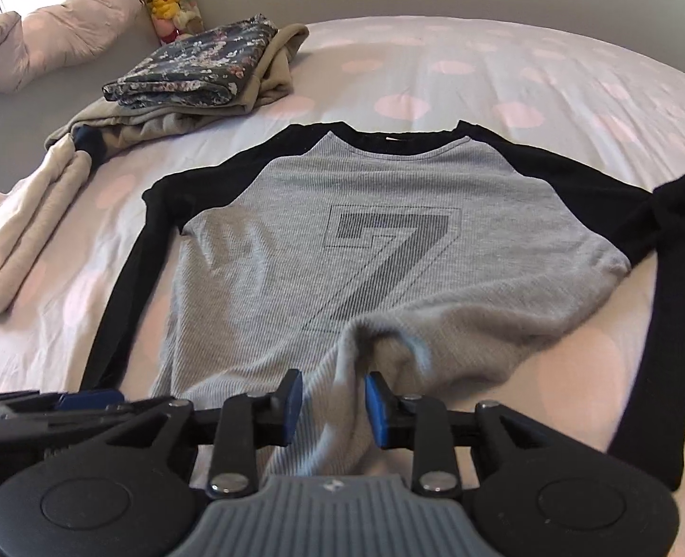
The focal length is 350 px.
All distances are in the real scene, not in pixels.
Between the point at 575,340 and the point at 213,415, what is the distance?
0.222 m

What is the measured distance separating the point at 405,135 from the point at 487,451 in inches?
13.49

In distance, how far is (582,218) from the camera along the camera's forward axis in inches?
9.93

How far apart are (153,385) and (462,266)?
0.241m

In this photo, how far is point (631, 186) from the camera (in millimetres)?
273

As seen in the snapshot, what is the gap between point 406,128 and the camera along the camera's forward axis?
0.376 meters

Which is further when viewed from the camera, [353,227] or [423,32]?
[423,32]

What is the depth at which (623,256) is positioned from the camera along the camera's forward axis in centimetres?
21.9

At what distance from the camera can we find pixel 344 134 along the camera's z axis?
34.9 centimetres

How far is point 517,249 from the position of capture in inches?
9.82

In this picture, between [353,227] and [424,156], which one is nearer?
[353,227]

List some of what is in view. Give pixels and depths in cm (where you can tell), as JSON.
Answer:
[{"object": "beige garment", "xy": [24, 222]}, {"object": "shirt", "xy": [293, 270], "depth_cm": 26.9}]

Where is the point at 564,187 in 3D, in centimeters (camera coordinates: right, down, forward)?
(20.3, -8.5, 27.2)

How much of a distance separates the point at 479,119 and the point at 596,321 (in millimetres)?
279

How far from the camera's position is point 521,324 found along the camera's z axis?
19.3cm

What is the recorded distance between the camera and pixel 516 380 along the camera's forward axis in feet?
0.633

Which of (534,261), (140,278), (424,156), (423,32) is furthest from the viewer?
(423,32)

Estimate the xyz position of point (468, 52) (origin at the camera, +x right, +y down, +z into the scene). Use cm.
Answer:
(23.8, -42.7, 54.3)
